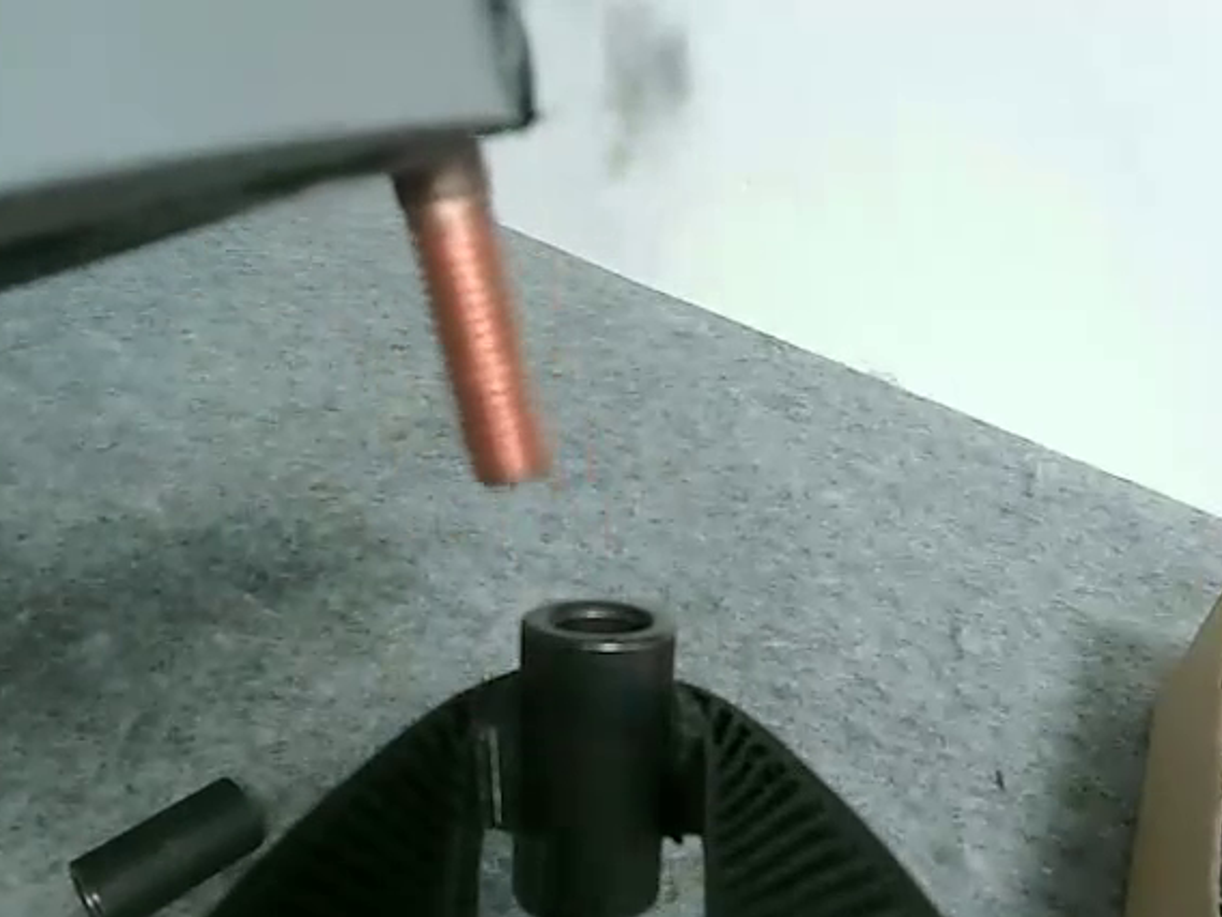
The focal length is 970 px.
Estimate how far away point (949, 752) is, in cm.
28.1
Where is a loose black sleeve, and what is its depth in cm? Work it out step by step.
Location: (164, 855)
Opposite edges: (151, 817), (191, 888)
Size in pixels = √((191 - 151)² + (888 - 817)²) = 81 px
True size ≈ 1.7 cm
Distance from the camera = focal length · true size / size in pixels = 970 · 1.7 / 81 = 20.4 cm
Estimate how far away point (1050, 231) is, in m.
0.41
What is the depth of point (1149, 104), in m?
0.37
